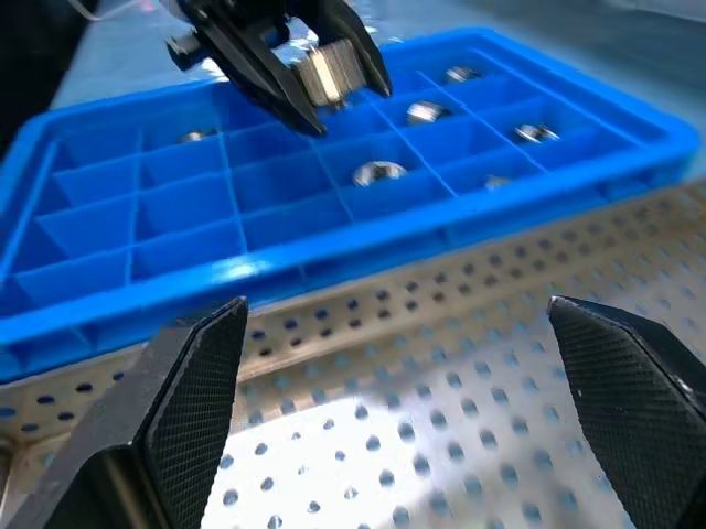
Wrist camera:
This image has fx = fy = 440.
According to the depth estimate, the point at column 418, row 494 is 16.2 centimeters from the camera.
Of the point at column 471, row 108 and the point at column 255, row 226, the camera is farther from the point at column 471, row 108.
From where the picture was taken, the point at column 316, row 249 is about 17.8 centimeters away.
